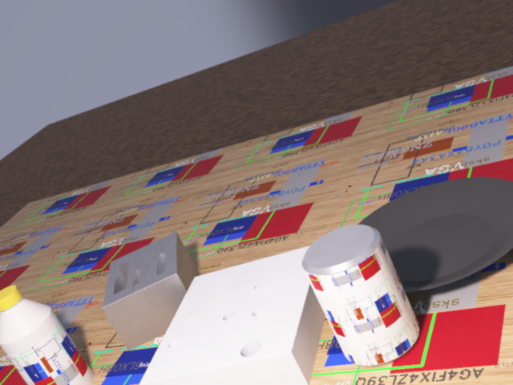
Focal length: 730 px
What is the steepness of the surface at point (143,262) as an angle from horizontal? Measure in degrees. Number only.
0

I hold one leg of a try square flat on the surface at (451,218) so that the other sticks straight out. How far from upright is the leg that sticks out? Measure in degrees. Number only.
1

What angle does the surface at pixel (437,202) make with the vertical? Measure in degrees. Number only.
63

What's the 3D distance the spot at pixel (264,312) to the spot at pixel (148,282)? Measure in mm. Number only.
186

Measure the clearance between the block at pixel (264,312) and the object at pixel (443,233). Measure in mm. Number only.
13

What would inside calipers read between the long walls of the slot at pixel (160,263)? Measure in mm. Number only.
11

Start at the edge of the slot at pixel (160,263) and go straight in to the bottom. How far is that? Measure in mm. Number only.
5

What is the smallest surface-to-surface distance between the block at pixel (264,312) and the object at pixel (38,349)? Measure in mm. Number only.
125

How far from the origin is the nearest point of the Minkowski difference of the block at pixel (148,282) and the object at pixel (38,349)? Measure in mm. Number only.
48

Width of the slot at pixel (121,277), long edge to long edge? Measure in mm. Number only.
17

